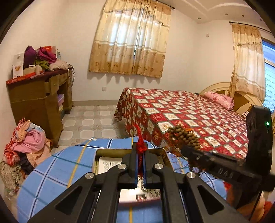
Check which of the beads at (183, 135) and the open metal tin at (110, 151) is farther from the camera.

open metal tin

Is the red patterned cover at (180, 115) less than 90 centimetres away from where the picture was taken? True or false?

True.

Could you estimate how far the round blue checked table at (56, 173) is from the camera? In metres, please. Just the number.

0.193

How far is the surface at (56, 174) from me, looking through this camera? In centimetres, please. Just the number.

18.8

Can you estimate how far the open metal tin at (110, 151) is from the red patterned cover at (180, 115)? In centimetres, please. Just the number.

58.1

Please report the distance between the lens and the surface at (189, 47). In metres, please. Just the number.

2.012

